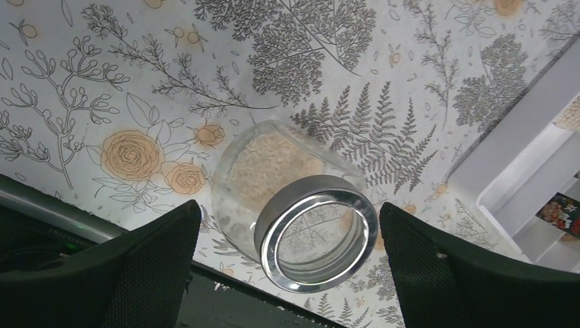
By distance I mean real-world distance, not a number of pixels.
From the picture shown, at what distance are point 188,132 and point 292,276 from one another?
12.6cm

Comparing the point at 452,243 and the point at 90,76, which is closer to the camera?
the point at 452,243

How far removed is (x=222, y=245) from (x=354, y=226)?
144mm

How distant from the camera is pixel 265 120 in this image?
0.237m

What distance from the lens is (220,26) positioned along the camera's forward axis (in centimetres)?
20.3

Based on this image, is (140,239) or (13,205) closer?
(140,239)

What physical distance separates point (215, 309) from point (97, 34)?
248mm

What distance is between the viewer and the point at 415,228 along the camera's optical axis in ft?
0.352

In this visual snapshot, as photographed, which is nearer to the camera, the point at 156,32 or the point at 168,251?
the point at 168,251

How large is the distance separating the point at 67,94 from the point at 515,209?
445 millimetres

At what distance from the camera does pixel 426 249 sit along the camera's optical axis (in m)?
0.097

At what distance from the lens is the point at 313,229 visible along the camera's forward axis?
164 millimetres

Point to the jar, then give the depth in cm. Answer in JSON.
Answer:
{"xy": [306, 223], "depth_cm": 16.1}

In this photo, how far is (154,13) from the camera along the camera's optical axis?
18.9 centimetres

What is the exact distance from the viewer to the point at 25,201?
207 mm

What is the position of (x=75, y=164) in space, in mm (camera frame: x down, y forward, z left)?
(1, 209, 146)

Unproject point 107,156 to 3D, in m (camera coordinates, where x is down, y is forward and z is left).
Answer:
(-0.005, 0.213, 0.127)

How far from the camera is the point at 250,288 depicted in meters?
0.300
